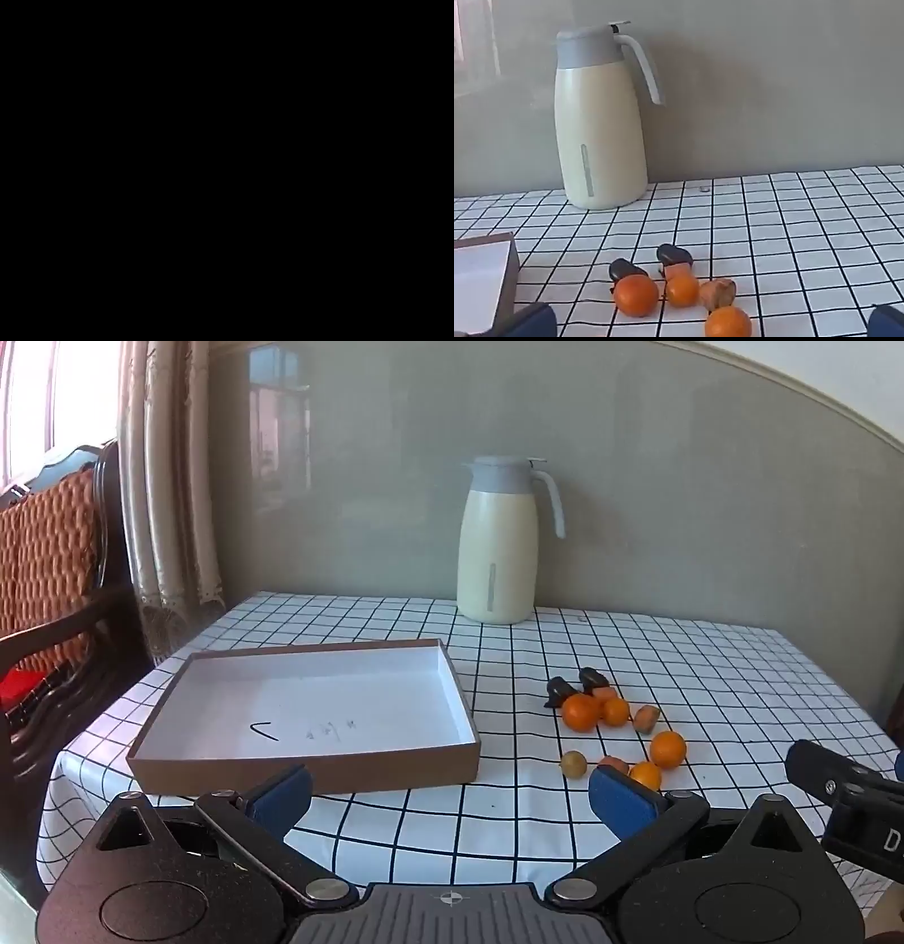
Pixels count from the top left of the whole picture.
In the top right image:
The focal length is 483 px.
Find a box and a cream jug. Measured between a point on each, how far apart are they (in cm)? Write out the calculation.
Box: at (504, 293), depth ≈ 43.2 cm
Cream jug: at (598, 125), depth ≈ 66.5 cm
Difference in the image plane ≈ 19.8 cm
Depth difference = 66.5 - 43.2 = 23.3 cm
Straight-line distance = sqrt(difference in the image plane^2 + depth difference^2) = sqrt(19.8^2 + 23.3^2) = 30.6 cm
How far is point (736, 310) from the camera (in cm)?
39.3
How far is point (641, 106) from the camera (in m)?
0.772
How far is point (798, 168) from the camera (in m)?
0.809
